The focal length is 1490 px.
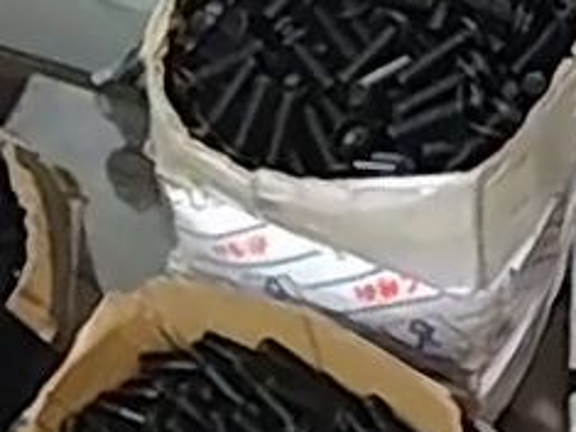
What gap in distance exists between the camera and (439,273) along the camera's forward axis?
527 millimetres

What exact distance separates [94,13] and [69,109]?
5.3 centimetres

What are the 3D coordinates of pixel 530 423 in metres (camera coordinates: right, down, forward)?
(0.114, 0.098, 0.698)

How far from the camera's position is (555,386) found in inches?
27.42

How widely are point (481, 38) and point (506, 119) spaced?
0.105 ft

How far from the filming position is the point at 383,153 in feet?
1.590

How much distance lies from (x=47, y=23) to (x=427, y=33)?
380 mm

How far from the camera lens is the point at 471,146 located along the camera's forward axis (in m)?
0.475

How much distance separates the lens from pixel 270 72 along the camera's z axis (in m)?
0.504

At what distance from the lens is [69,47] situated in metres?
0.843

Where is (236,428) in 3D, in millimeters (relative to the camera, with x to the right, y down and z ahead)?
(-19, 80, 572)

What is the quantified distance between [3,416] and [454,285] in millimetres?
204

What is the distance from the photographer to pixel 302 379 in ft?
1.885

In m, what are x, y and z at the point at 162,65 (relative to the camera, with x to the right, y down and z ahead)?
(-0.041, -0.050, 0.502)

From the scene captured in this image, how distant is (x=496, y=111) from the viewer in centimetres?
47.7

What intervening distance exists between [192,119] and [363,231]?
0.069m

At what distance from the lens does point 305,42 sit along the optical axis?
50.6 centimetres
